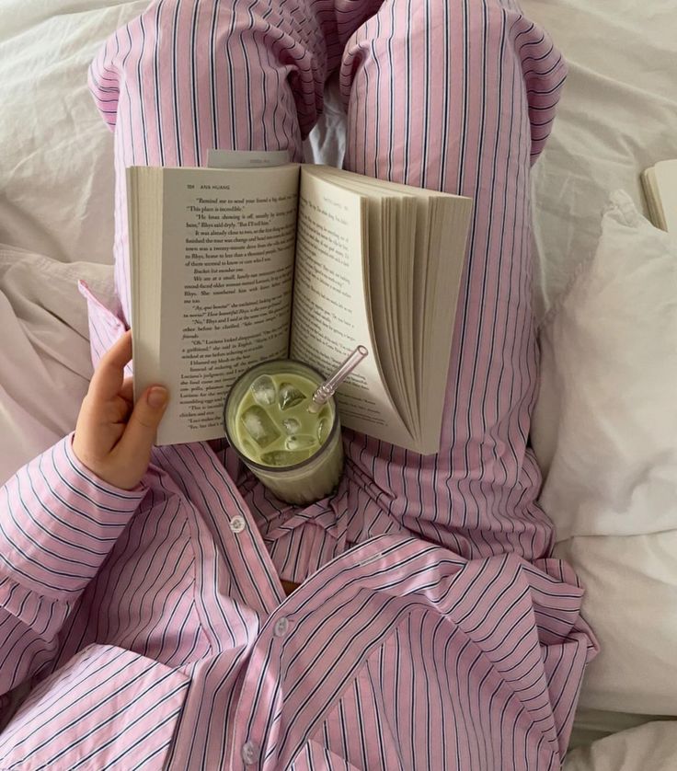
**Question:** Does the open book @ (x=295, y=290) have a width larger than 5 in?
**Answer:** yes

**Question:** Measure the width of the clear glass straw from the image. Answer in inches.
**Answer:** roughly 0.3 in

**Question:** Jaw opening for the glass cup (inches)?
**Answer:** roughly 2.8 in

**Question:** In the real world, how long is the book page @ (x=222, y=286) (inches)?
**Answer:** roughly 7.3 in

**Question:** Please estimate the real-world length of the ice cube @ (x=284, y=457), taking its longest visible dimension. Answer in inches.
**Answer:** roughly 1.3 in

